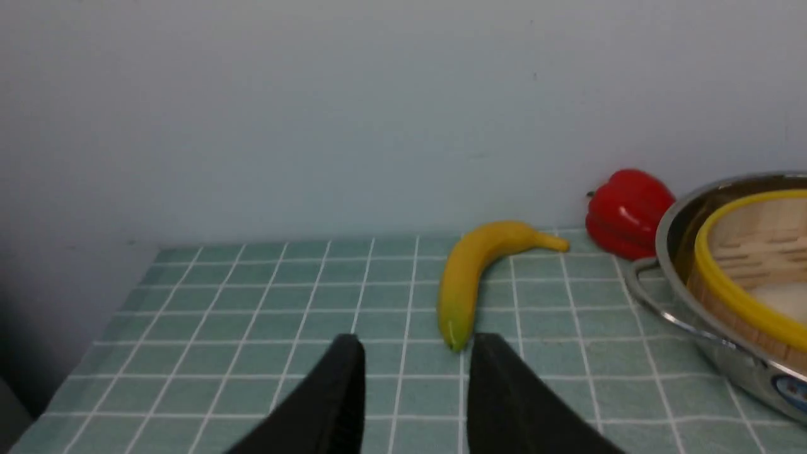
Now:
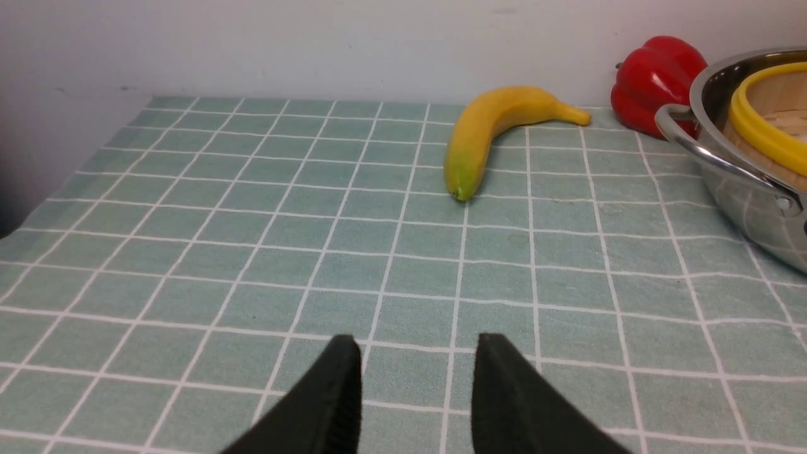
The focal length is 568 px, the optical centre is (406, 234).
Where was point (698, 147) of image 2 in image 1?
[664, 312]
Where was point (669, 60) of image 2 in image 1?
[635, 195]
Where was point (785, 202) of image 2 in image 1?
[751, 361]
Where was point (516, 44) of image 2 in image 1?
[493, 181]
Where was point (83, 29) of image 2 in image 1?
[91, 195]
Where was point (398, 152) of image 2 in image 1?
[392, 294]
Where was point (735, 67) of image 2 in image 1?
[696, 201]
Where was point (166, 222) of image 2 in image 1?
[181, 396]
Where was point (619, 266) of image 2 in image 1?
[608, 413]
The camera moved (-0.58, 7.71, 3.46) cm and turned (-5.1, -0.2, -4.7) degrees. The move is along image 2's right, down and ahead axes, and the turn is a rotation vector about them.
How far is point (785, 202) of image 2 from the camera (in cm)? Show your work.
Match in image 1: (751, 361)
Lens distortion: small
Without the rotation = (751, 361) rotated by (5.1, 0.2, 4.7) degrees = (738, 336)
Parallax in y = 336 - 202 = 134 px
Pixels from centre = 336 - 234 = 102 px
Depth = (focal length · move down - pixels from centre · move ahead) / parallax = (568 · 7.71 - 102 · 3.46) / 134 = (4379.28 - 352.92) / 134 = 4026.36 / 134 = 30.0 cm
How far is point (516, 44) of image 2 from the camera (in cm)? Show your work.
Match in image 1: (493, 181)
Lens distortion: small
Without the rotation = (493, 181) rotated by (5.1, 0.2, 4.7) degrees = (502, 137)
Parallax in y = 137 - 44 = 93 px
Pixels from centre = 137 - 234 = -97 px
Depth = (focal length · move down - pixels from centre · move ahead) / parallax = (568 · 7.71 - (-97) · 3.46) / 93 = (4379.28 - (-335.62)) / 93 = 4714.9 / 93 = 50.7 cm
